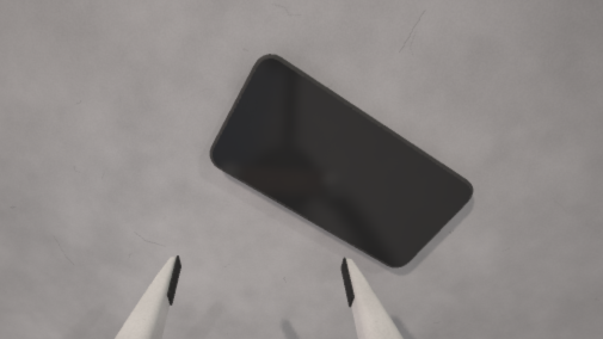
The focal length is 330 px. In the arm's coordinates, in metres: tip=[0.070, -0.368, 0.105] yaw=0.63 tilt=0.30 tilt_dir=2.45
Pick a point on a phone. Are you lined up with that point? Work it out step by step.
Phone: pixel (336, 164)
Where the gripper would land: (268, 210)
Offset right in the image ≈ 0.036 m
Offset up in the image ≈ 0.034 m
Image right, in the arm's axes = (cos(yaw), sin(yaw)) = (cos(0.63), sin(0.63)) = (0.808, 0.589)
Image up, in the arm's axes = (-sin(yaw), cos(yaw)) = (-0.589, 0.808)
Move = offset right * image right + offset up * image up = 0.036 * (0.808, 0.589) + 0.034 * (-0.589, 0.808) = (0.009, 0.049) m
New position = tip + move = (0.070, -0.368) + (0.009, 0.049) = (0.079, -0.319) m
Distance to move = sqrt(0.009^2 + 0.049^2) = 0.050 m
Lined up (within 0.02 m)? 0.050 >= 0.02, so no
